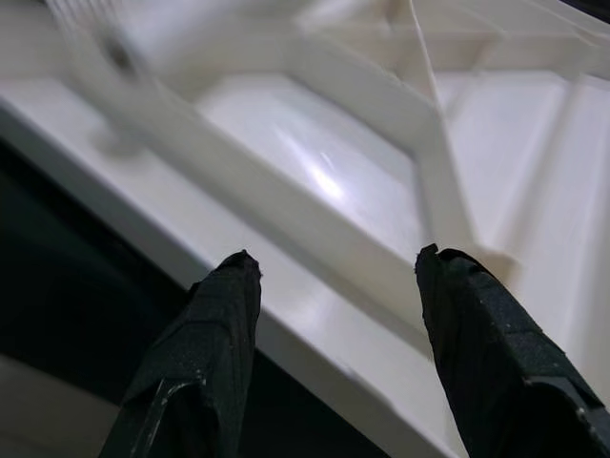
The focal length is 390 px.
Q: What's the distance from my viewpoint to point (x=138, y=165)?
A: About 0.163 meters
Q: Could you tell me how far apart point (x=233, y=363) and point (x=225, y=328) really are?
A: About 0.008 meters
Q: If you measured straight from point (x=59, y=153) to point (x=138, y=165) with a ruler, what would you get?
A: About 0.030 meters
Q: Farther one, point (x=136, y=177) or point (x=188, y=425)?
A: Point (x=136, y=177)
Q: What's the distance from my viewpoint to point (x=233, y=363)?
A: About 0.073 meters
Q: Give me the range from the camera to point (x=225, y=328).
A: About 0.070 meters
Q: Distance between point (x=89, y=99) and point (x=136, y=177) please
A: About 0.049 meters
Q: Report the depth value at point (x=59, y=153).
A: About 0.156 meters
